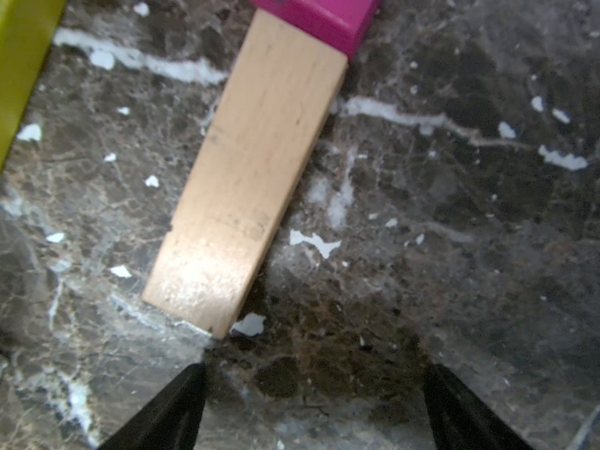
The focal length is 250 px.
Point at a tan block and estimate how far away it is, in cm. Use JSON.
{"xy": [245, 175], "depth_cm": 7.7}
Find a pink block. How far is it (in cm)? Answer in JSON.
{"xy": [318, 19], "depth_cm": 7.4}
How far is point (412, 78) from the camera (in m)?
0.087
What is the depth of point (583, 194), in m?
0.090
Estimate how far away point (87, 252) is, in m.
0.094
